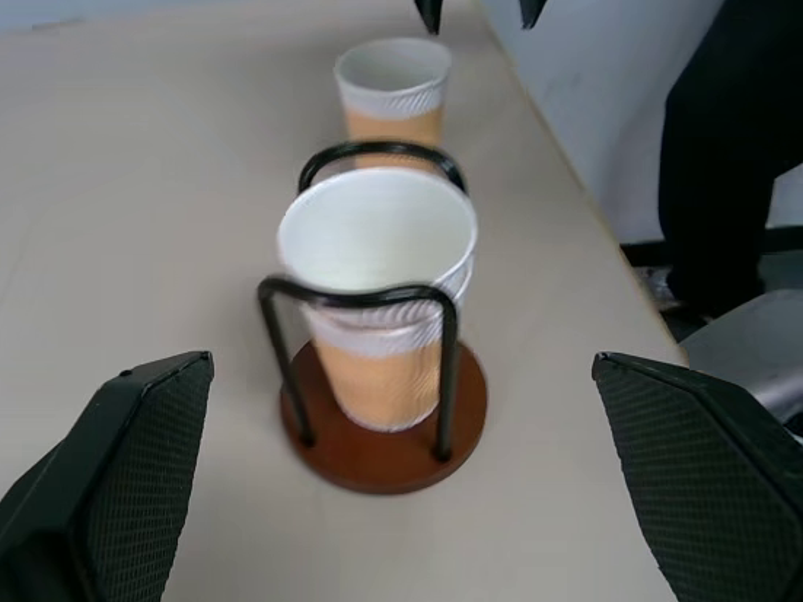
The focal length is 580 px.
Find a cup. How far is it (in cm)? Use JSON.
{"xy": [386, 111], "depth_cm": 35.1}
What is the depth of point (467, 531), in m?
0.25
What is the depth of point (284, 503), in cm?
26.3
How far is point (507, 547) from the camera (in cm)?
24.2
